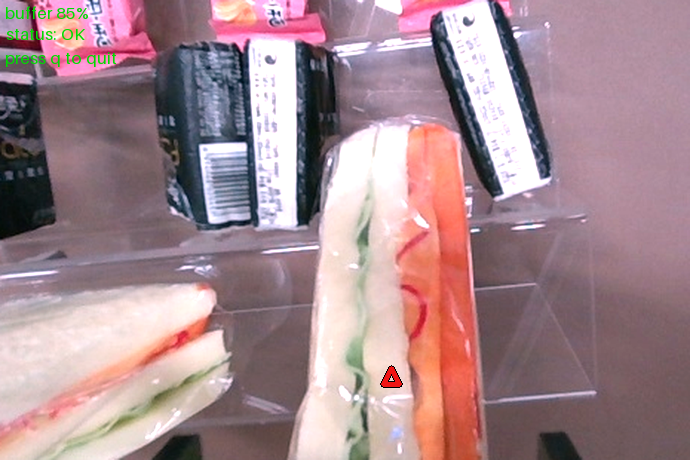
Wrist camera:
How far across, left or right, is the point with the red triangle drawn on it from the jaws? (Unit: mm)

right by 4

